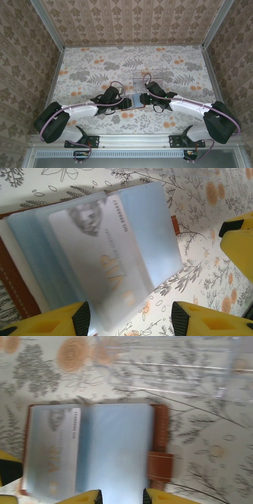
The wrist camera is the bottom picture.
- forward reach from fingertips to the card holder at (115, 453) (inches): 2.3
